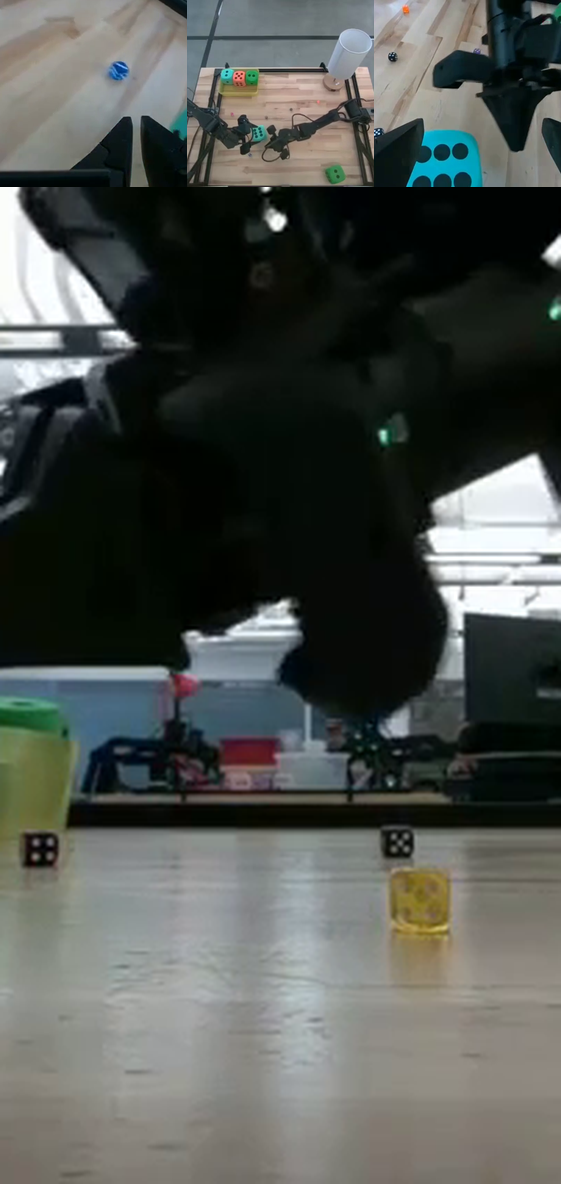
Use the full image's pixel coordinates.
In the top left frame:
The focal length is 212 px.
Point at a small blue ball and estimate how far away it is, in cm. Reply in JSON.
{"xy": [118, 71], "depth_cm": 21.1}
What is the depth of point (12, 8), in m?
0.22
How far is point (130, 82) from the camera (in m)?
0.22
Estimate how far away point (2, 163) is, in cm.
13.2
